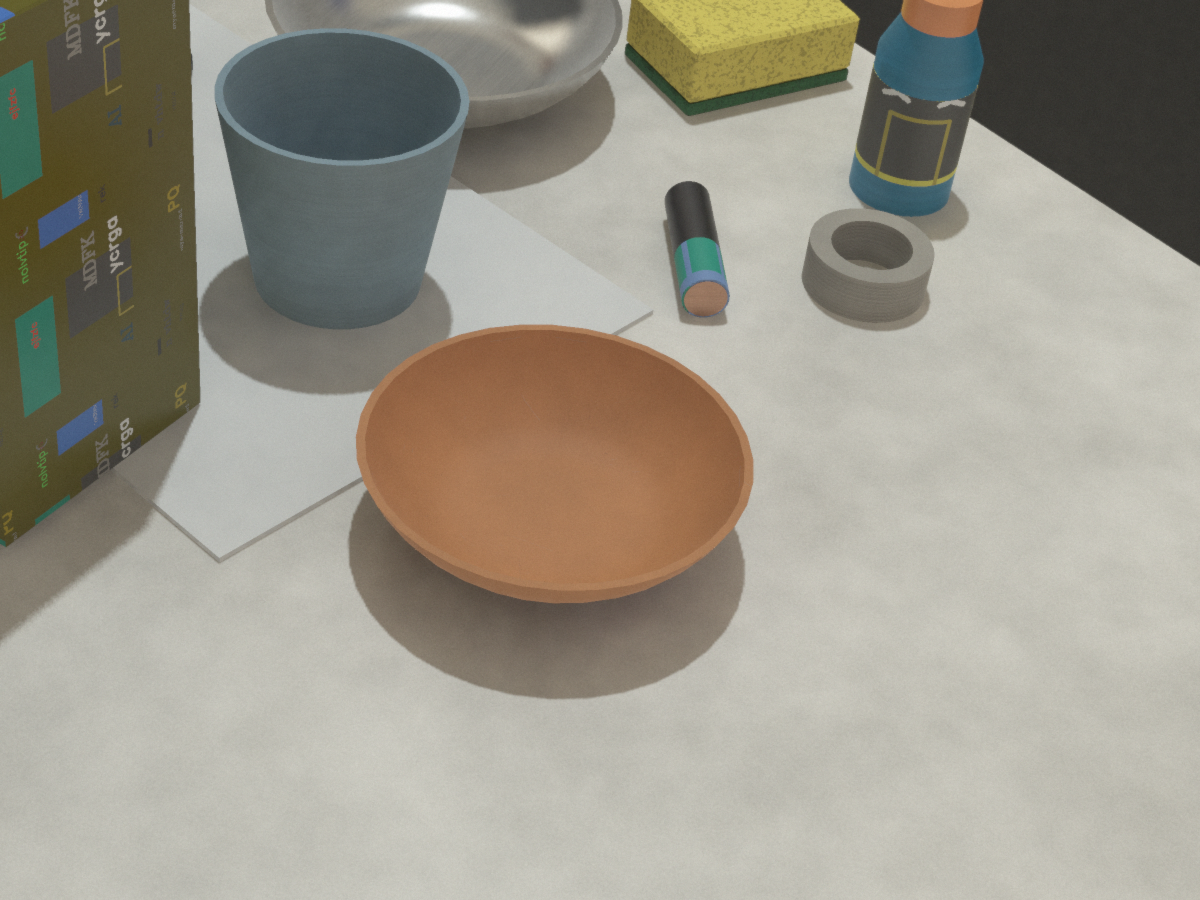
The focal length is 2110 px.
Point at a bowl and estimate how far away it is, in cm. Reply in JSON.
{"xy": [554, 461], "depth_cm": 72.1}
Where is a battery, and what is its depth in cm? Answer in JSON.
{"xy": [696, 249], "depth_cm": 80.2}
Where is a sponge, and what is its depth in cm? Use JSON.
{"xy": [739, 48], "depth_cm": 89.4}
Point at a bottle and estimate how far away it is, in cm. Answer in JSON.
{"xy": [918, 107], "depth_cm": 83.2}
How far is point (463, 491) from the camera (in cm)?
70.5
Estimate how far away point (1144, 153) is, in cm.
235.9
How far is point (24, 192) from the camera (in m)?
0.60
